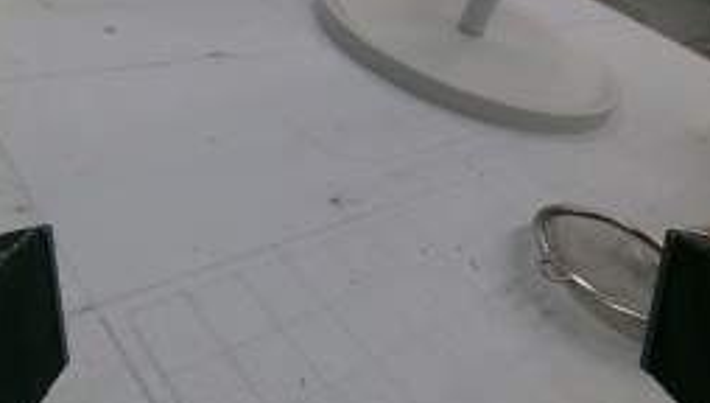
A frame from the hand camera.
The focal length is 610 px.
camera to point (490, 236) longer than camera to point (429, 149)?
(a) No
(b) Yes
a
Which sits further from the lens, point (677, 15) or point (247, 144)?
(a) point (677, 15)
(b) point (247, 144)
a
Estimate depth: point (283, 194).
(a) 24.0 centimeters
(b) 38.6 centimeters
a
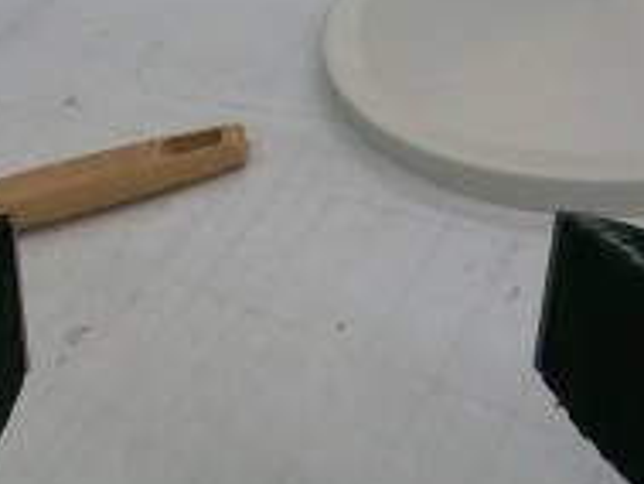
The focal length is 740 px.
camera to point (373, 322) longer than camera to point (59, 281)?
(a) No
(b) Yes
a
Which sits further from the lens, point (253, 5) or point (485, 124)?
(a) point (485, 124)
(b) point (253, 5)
b
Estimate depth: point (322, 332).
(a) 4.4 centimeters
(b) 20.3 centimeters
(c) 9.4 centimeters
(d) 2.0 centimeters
b
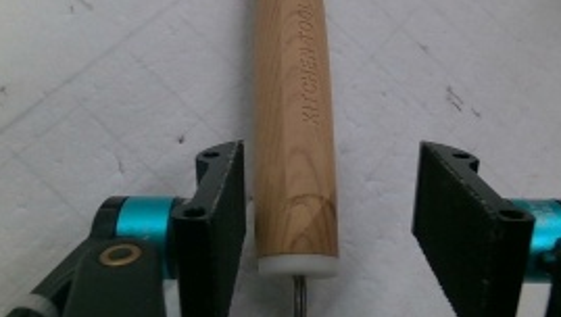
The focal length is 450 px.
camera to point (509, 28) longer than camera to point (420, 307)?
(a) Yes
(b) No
a
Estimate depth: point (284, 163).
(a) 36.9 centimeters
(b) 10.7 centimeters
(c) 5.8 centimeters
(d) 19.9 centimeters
b
